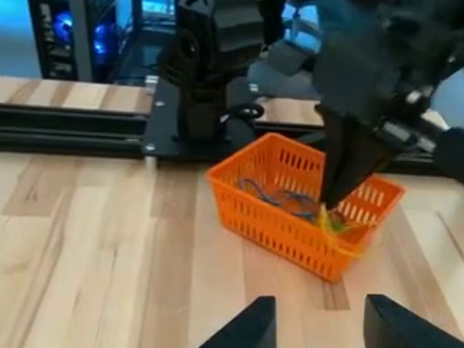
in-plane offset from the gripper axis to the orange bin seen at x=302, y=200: 0.8 centimeters to the right, 7.7 centimeters down
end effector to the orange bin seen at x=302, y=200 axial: 37.3 centimeters
